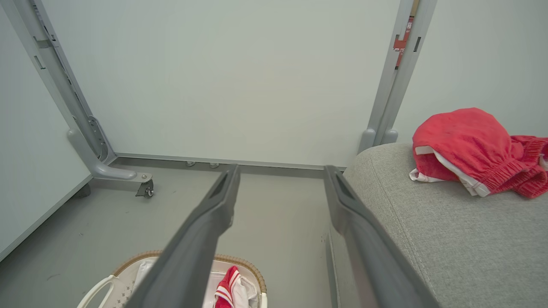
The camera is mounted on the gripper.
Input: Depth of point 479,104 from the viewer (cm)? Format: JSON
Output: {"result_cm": 58.2}
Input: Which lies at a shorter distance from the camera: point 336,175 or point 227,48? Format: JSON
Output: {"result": "point 336,175"}
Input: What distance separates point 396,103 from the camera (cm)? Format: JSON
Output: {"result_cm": 61.8}
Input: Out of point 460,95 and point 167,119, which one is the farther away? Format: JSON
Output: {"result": "point 167,119"}
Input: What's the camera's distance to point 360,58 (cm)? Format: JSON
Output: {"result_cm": 55.9}
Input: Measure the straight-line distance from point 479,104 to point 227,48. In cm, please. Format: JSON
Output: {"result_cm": 74.1}
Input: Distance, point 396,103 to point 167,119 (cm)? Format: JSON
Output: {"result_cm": 75.3}
